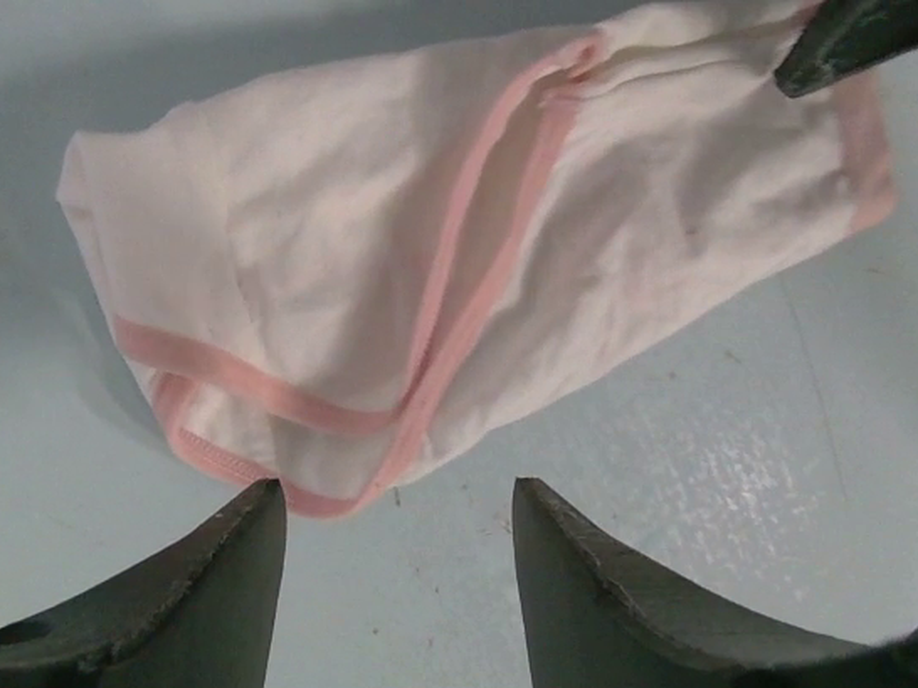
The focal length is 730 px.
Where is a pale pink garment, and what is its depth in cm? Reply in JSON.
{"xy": [395, 236], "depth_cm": 18.5}
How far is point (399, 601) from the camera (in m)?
0.218
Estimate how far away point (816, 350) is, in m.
0.263
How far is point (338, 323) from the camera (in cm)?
18.9
